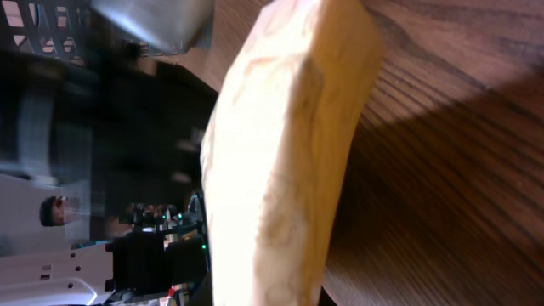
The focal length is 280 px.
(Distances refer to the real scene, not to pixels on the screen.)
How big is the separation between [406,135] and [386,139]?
0.039 feet

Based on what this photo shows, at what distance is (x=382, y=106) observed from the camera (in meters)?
0.14

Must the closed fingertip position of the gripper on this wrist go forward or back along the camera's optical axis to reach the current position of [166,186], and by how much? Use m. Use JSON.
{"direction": "forward", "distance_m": 0.043}

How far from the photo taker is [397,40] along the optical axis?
12.7 centimetres

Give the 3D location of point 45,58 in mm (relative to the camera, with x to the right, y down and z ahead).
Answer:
(-98, -41, 119)

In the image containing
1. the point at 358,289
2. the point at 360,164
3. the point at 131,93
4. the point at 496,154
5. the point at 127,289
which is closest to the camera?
the point at 358,289

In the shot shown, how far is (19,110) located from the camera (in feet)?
0.35

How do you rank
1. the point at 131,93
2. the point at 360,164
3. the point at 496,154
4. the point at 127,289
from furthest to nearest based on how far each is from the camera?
the point at 127,289
the point at 360,164
the point at 131,93
the point at 496,154

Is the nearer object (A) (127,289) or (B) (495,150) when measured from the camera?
(B) (495,150)

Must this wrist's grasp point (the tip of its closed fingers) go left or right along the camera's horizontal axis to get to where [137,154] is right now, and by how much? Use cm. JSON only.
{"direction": "left", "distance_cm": 6.0}

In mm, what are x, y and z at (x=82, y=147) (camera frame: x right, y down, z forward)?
(-79, -2, 115)

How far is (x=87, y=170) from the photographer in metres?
0.12

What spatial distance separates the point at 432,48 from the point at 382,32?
3.0 cm

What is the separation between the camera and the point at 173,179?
5.43 inches

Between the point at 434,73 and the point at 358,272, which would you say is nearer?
the point at 358,272

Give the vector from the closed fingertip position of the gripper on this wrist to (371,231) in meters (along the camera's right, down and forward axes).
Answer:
(0.056, 0.009, 0.055)

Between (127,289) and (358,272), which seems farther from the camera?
(127,289)

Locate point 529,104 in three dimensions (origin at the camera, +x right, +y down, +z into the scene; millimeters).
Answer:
(81, -15, 85)

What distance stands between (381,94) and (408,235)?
69 mm

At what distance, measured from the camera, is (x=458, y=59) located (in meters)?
0.10

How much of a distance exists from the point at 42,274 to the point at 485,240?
15.77 inches

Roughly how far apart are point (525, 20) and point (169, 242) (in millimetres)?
437

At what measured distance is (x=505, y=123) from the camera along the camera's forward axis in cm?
9.1

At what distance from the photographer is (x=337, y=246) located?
0.585 ft

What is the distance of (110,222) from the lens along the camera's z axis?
12.4 cm

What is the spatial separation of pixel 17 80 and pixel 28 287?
29.8 cm

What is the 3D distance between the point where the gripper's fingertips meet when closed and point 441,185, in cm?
7.6
